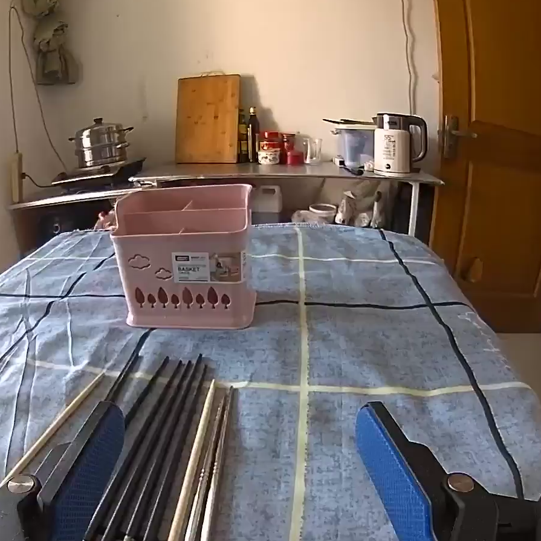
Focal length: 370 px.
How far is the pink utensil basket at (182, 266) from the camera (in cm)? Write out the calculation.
Real span ≈ 14.0 cm
Edge pixels: (117, 261), (247, 255)
Apparent span = √((247 − 117)² + (261 − 255)²) = 130 px
Depth = focal length × real span / apparent span = 370 × 14.0 / 130 = 39.8 cm
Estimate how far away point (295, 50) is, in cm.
140.2
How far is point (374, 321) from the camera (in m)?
0.395
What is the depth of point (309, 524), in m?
0.197
